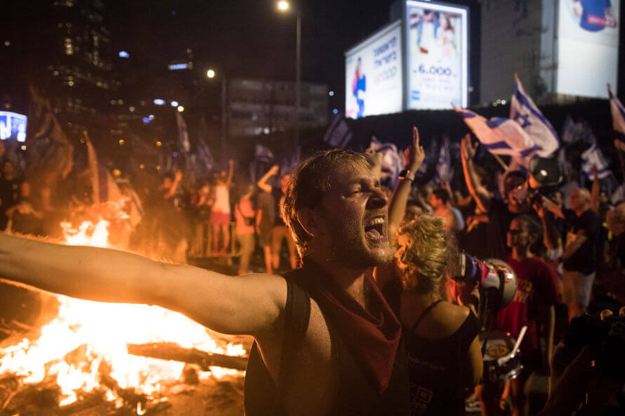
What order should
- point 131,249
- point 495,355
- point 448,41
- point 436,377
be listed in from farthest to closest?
point 448,41, point 131,249, point 495,355, point 436,377

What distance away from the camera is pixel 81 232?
26.6 ft

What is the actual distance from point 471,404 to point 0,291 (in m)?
7.78

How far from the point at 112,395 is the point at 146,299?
416cm

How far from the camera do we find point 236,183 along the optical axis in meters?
17.4

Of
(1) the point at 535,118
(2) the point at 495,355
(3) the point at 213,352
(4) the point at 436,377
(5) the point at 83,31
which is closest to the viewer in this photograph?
(4) the point at 436,377

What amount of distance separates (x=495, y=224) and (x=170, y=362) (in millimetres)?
4767

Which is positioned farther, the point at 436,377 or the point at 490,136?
the point at 490,136

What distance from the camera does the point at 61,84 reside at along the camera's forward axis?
14018 mm

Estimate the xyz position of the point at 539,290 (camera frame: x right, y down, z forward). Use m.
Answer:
(2.32, 0.84, 4.29)

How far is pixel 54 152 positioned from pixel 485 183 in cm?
916

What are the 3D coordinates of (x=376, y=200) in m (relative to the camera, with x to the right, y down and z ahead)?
(0.29, -0.03, 1.91)

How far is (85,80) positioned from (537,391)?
31030 millimetres

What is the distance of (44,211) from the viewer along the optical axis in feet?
30.5

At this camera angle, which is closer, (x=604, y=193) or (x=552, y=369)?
(x=552, y=369)

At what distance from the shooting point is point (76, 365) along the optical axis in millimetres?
4867

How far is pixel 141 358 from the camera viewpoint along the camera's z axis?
17.3 feet

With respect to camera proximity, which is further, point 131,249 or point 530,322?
point 131,249

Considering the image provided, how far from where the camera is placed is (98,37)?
195ft

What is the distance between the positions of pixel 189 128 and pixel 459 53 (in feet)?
125

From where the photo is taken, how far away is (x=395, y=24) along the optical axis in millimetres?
29874

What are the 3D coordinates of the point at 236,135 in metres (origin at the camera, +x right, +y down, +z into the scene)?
(-12.22, -11.63, 69.55)

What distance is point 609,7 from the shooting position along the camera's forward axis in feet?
100
